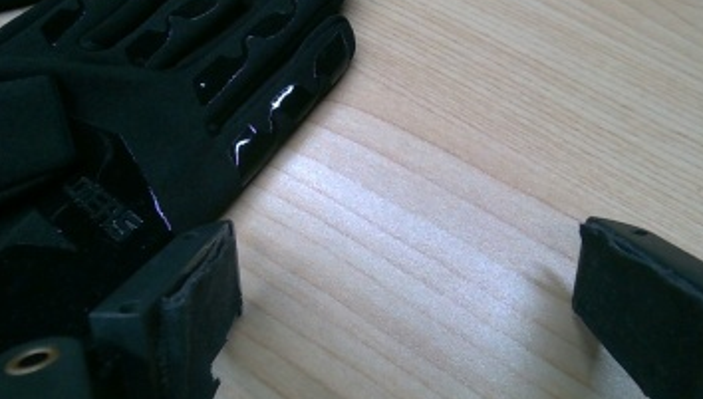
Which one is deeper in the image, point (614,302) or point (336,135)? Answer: Point (336,135)
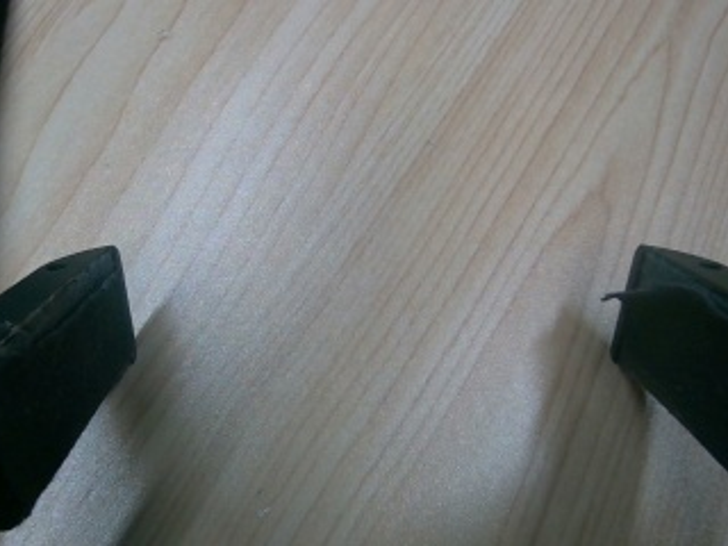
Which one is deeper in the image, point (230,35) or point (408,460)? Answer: Point (230,35)
